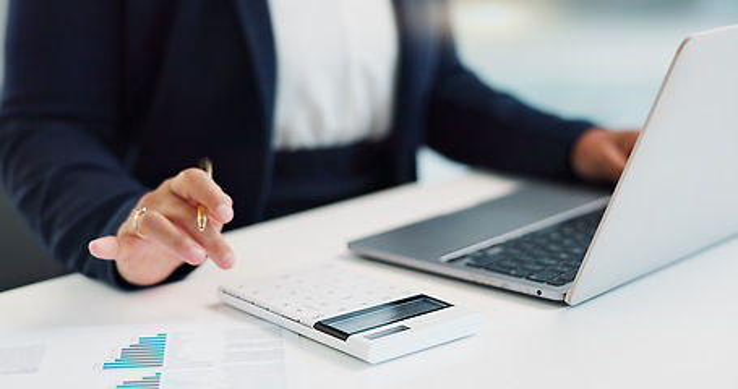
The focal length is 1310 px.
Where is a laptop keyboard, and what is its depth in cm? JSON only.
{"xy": [540, 252], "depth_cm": 102.9}
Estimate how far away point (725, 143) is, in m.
0.947
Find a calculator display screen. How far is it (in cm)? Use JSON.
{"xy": [378, 316], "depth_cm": 89.0}
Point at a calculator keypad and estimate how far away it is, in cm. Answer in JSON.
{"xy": [318, 294], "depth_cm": 94.0}
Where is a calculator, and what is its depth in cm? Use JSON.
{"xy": [351, 310], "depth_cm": 90.1}
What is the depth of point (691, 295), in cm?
96.6
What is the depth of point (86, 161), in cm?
111.9
